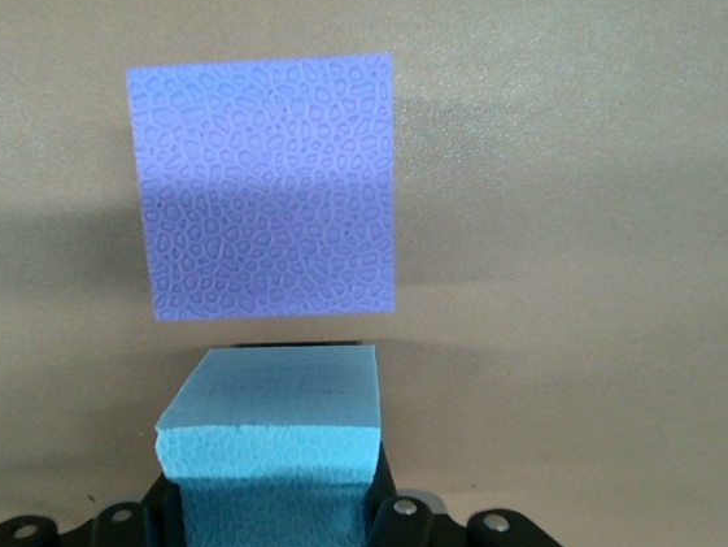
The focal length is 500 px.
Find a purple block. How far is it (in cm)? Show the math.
Pixel: (265, 156)
Edge pixels: (258, 62), (271, 315)
Apparent size = √((271 − 258)² + (315 − 62)²) = 253 px
Actual size ≈ 7.8 cm
Depth = focal length × actual size ÷ apparent size = 500 × 7.8 ÷ 253 = 15.4 cm
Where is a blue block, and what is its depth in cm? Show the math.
Pixel: (270, 432)
Edge pixels: (165, 474), (373, 474)
Apparent size = 373 − 165 = 208 px
Actual size ≈ 5.4 cm
Depth = focal length × actual size ÷ apparent size = 500 × 5.4 ÷ 208 = 13.0 cm
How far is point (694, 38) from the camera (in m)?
0.16
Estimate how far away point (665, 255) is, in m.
0.17
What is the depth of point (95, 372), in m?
0.19
